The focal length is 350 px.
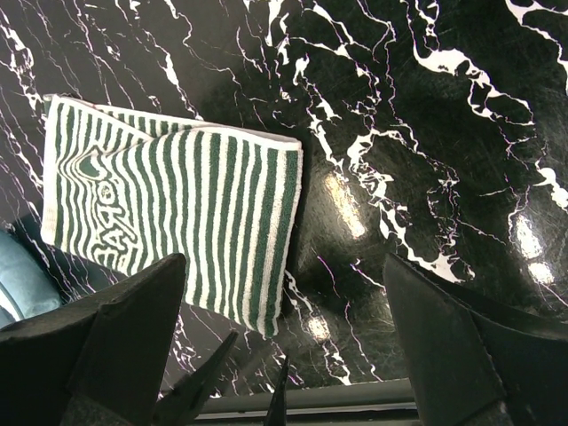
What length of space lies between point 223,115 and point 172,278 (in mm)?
219

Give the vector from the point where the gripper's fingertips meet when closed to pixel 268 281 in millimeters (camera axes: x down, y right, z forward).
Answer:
(44, -17, 189)

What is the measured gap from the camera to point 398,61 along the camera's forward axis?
237 mm

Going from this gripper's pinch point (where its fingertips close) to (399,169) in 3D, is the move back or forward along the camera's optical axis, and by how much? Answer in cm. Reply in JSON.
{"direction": "forward", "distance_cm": 11.1}

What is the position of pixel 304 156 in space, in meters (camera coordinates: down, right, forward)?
(-0.051, 0.015, 0.294)

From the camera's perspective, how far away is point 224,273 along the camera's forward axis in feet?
1.176

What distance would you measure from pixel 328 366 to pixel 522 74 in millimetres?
300

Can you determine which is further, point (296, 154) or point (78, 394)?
point (296, 154)

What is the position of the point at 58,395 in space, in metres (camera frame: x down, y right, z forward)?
(0.035, -0.045, 0.067)

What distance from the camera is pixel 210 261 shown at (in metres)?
0.360

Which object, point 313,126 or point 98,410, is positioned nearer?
point 98,410

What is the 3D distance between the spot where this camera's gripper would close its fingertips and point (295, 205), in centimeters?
15.4

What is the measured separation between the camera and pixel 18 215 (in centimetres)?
56.4

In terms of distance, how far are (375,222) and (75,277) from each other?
488mm

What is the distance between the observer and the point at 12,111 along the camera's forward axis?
474 millimetres

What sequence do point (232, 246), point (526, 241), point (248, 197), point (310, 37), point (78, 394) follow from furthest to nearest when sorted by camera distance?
1. point (232, 246)
2. point (248, 197)
3. point (310, 37)
4. point (526, 241)
5. point (78, 394)

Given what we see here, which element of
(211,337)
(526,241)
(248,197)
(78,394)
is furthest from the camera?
(211,337)

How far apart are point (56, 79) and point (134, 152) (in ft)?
0.576

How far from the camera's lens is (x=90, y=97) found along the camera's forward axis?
39.3 centimetres

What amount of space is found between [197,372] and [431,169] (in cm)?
23.7

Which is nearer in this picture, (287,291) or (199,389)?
(199,389)

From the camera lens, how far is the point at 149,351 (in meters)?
0.111

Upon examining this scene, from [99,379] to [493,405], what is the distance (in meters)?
0.088

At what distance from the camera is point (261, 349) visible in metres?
0.396

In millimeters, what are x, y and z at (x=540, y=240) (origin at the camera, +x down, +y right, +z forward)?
(16, 171, 233)

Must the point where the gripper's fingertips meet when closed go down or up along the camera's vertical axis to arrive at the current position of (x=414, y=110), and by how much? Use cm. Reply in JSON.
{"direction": "up", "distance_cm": 9.4}

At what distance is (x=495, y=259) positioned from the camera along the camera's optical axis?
0.249 m
